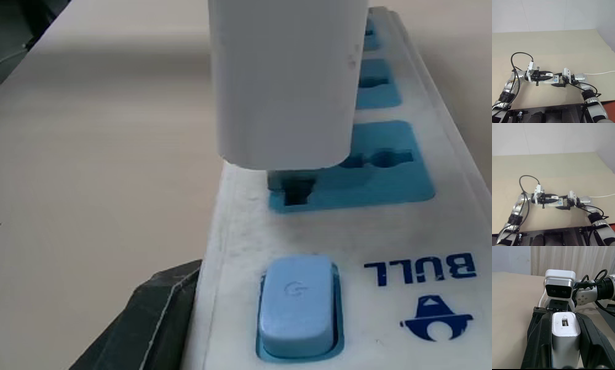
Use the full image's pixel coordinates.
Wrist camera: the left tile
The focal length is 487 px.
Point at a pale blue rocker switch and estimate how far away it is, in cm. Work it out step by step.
Position in the image: (298, 306)
Endpoints: (259, 305), (333, 308)
Size in pixels = √((333 - 259)² + (308 - 305)²) = 74 px
True size ≈ 1.1 cm
Depth = focal length · true size / size in pixels = 487 · 1.1 / 74 = 7.2 cm
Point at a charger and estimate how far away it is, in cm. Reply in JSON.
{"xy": [288, 48], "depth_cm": 7.0}
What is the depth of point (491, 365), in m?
0.064
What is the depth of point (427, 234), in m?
0.083
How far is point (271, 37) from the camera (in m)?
0.069
